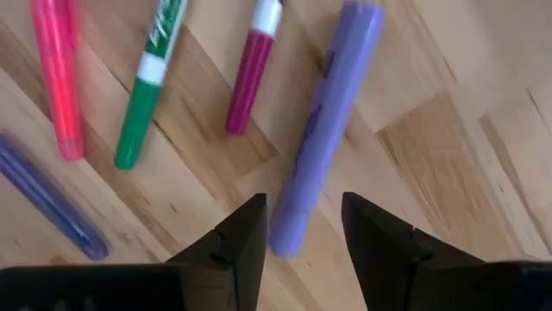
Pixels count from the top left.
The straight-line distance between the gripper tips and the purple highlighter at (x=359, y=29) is 71 mm.
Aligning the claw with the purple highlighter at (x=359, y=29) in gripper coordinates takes 20 mm right and 63 mm up.
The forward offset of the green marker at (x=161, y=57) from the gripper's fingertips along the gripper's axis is 36 mm.
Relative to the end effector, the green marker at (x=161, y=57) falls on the left.
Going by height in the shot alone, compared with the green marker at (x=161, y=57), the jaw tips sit lower.
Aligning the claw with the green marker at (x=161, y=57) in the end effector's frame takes 64 mm left and 53 mm up.
